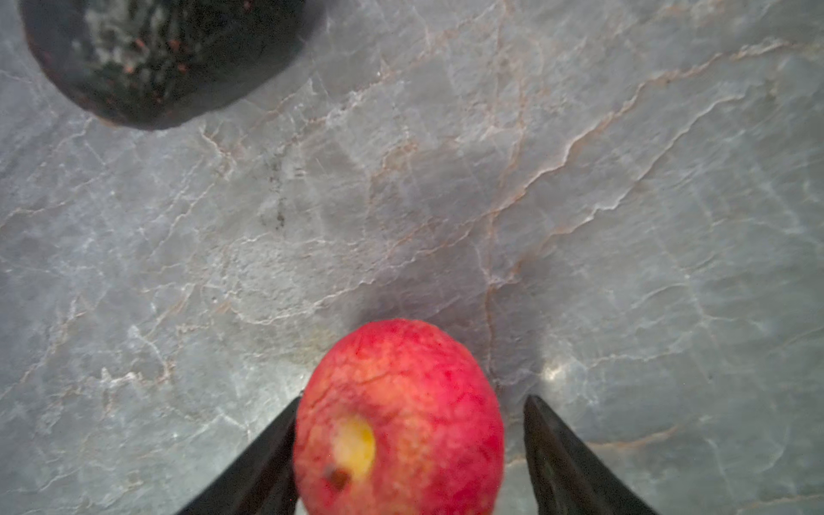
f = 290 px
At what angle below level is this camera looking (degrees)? 80°
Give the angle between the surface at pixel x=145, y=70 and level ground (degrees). 61°
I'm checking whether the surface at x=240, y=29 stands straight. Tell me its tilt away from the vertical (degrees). 4°
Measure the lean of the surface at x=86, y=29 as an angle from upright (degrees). 62°
